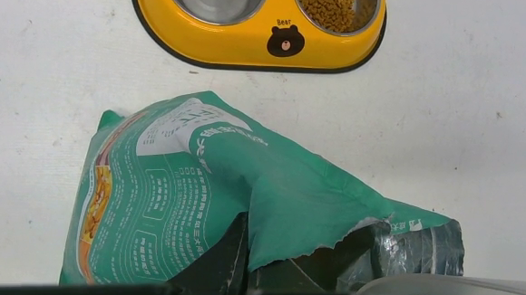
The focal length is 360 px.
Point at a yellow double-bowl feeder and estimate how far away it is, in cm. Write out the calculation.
Position in the image: (220, 14)
Endpoints: (139, 16), (385, 16)
Apparent size = 385 - 139 = 246 px
Physical size ≈ 34.8 cm
Distance = focal length · physical size / apparent size = 360 · 34.8 / 246 = 50.9 cm
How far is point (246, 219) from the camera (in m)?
0.137
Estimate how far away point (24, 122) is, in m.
0.422
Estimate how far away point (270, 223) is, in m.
0.114
